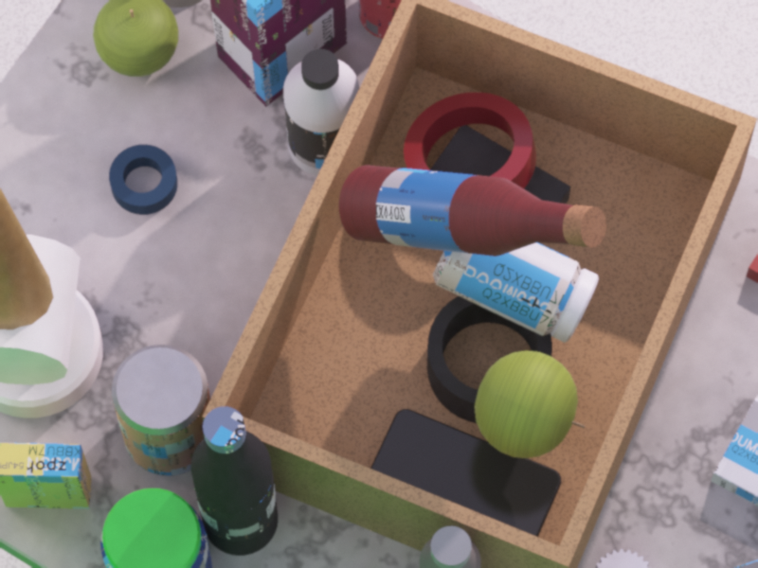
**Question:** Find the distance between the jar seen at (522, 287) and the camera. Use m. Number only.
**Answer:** 2.21

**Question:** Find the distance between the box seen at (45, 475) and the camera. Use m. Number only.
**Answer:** 2.19

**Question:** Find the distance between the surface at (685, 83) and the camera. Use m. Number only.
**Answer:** 3.26

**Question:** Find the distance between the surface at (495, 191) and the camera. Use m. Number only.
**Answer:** 2.13

